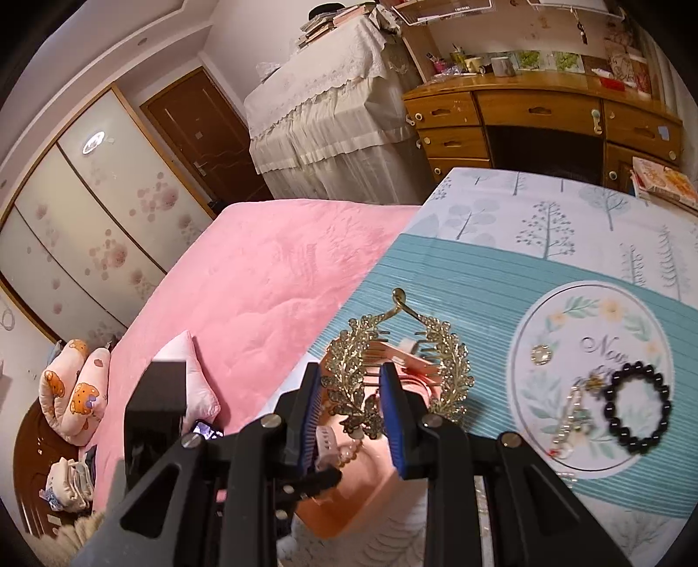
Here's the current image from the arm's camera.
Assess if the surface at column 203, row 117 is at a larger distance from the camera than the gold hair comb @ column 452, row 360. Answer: yep
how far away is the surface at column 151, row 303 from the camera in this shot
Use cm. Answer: Around 141.8 cm.
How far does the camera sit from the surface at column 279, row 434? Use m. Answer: 0.075 m from the camera.
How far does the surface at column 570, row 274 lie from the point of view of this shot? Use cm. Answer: 22.9 cm from the camera.
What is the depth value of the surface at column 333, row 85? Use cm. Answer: The camera is 104.1 cm from the surface at column 333, row 85.
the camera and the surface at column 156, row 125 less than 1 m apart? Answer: nope
